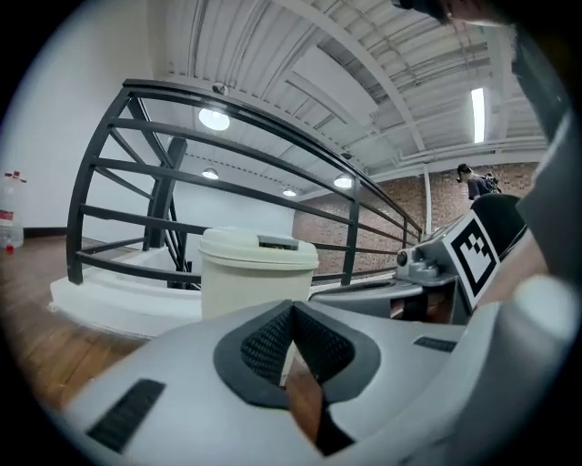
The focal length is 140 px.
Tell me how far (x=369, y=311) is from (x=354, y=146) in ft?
14.140

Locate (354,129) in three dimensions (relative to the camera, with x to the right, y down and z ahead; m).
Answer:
(1.565, -2.541, 2.802)

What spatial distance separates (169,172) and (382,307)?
0.681 metres

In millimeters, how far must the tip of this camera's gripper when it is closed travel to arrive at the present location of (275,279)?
105

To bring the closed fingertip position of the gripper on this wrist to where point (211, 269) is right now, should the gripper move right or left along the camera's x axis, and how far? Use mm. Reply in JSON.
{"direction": "left", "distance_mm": 130}

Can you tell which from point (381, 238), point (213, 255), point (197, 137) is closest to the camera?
point (213, 255)

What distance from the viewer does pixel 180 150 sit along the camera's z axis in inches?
45.90

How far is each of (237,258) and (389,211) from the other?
477.5 cm

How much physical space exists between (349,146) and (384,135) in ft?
3.569

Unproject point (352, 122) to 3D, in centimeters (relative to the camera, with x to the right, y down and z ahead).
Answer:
(139.9, -250.9, 252.4)

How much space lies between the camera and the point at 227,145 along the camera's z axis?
50.7 centimetres

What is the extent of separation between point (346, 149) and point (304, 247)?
4.344 m

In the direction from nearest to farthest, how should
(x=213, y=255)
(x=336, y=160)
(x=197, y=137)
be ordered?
(x=213, y=255), (x=197, y=137), (x=336, y=160)

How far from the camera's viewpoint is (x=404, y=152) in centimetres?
291.9

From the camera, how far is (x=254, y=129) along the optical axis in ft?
10.585

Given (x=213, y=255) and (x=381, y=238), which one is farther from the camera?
(x=381, y=238)

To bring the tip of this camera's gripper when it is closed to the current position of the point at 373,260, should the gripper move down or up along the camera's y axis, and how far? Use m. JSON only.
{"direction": "down", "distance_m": 0.880}

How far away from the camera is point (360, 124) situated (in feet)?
7.458

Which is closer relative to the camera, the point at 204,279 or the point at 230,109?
the point at 204,279

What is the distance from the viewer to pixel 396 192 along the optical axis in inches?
140.07

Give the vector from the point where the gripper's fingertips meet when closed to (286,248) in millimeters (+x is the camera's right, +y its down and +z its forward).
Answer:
(-16, -25, 115)

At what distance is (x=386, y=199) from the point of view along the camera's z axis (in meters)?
1.352

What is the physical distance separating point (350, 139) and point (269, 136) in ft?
7.503

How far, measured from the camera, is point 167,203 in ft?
3.790

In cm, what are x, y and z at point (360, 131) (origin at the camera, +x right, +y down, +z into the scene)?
(174.3, -252.4, 281.1)

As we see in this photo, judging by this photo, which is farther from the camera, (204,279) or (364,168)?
(364,168)

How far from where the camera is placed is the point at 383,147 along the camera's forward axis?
303.1 centimetres
